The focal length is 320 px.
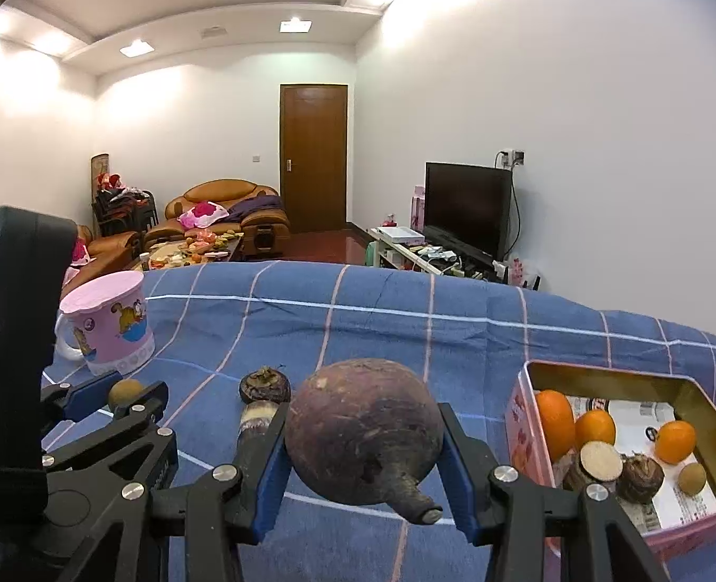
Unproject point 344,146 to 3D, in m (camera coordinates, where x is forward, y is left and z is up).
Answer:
(4.126, 0.185, 1.982)

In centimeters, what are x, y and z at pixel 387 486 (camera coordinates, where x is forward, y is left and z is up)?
(7.2, -0.8, -5.0)

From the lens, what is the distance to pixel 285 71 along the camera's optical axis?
3507 millimetres

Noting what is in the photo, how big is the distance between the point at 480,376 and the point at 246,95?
4.454m

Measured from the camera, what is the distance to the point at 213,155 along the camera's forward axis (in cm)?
361.3

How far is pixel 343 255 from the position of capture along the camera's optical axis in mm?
3431

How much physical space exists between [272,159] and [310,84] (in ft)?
3.868

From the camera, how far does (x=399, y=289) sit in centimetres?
30.4

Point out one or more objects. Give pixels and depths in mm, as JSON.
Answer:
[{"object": "blue checked cloth", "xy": [359, 323], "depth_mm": 290}, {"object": "pink tin", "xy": [527, 428], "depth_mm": 166}, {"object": "purple root", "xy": [364, 433], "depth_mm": 76}]

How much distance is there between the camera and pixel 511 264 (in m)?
1.430

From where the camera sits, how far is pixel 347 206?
14.574 feet

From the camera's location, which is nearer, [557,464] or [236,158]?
[557,464]

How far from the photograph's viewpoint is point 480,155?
1702 millimetres

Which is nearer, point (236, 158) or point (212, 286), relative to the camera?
point (212, 286)

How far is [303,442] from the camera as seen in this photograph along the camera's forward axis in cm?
8.0

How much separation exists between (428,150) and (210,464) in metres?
2.498

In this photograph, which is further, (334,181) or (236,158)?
(334,181)

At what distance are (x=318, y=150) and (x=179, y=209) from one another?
1924 millimetres
